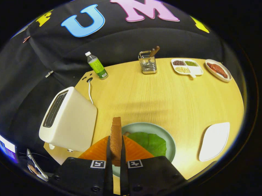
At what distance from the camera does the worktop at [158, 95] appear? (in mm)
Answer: about 332 mm
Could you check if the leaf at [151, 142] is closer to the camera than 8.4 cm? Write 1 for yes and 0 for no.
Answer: 0
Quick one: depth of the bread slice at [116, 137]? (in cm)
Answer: about 11.4 cm
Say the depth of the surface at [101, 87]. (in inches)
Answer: about 18.7 in
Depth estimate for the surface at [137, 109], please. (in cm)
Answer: about 31.4 cm
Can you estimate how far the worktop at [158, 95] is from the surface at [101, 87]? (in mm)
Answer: about 308 mm
